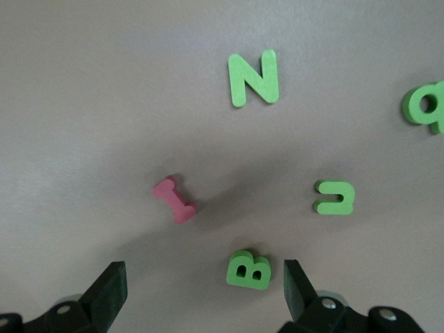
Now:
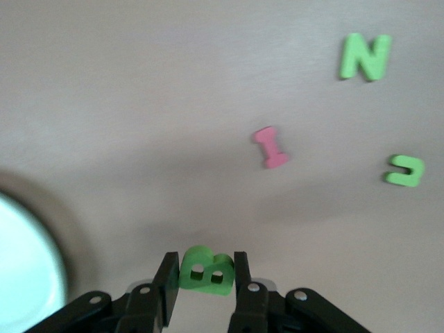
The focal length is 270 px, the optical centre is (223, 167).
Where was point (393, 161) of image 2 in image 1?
[319, 189]
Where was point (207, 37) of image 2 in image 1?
[73, 91]
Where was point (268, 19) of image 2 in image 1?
[135, 56]
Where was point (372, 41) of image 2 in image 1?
[259, 58]
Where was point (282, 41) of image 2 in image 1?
[157, 78]
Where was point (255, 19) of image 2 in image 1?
[120, 60]
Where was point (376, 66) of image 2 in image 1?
[268, 88]
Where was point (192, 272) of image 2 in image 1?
moved
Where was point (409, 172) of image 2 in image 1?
[340, 198]
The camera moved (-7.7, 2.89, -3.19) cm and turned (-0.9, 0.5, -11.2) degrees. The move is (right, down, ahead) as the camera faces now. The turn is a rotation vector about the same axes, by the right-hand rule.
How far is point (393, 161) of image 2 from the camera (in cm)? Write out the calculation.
In image 1: (319, 189)
Lens distortion: small
With the camera's turn undone = (319, 189) rotated by (0.9, -0.5, 11.2) degrees = (311, 203)
Disparity in x = 311 - 393 = -82 px
Pixels from centre = 311 - 223 = 88 px
Depth = (focal length * move right - pixels from centre * move ahead) / disparity = (270 * (-7.7) - 88 * (-3.19)) / (-82) = (-2079 - (-280.72)) / (-82) = -1798.28 / (-82) = 21.9 cm
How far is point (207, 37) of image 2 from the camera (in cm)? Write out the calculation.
In image 1: (73, 91)
Lens distortion: small
With the camera's turn undone = (73, 91) rotated by (0.9, -0.5, 11.2) degrees = (87, 58)
Disparity in x = 87 - 207 = -120 px
Pixels from centre = 87 - 223 = -136 px
Depth = (focal length * move right - pixels from centre * move ahead) / disparity = (270 * (-7.7) - (-136) * (-3.19)) / (-120) = (-2079 - 433.84) / (-120) = -2512.84 / (-120) = 20.9 cm
